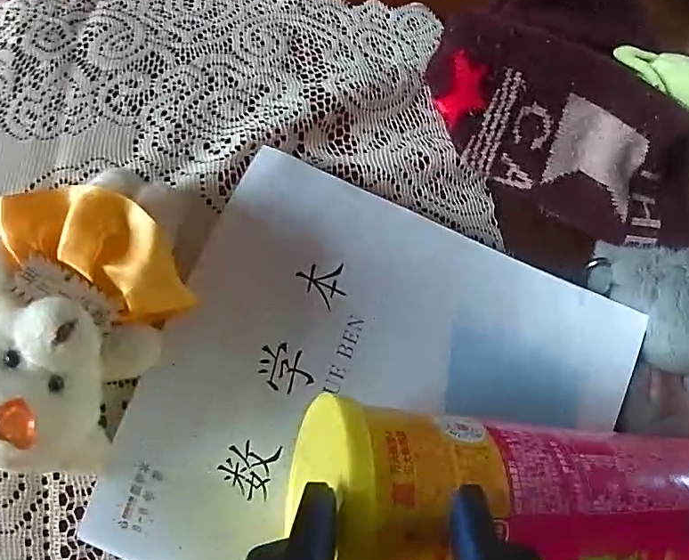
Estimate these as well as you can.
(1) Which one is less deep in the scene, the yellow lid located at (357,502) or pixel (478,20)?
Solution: In this photo, of the yellow lid located at (357,502) and pixel (478,20), the one closer to the camera is the yellow lid located at (357,502).
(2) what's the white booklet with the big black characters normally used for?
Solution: It's a math exercise book, used for writing out math work.
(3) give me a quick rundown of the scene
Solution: A white exercise book with Chinese characters lies at an angle on a white lace cloth, with a pink and yellow cylindrical container in front of it by the dark gripper tips. A white plush toy with a yellow-orange ruffle is on the left. A dark knit item with pale lettering is at the upper right, with a grey fuzzy object below it.
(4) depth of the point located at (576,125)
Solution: From the lens, the point located at (576,125) is about 20.7 cm away.
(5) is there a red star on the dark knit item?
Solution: Yes, there's one.
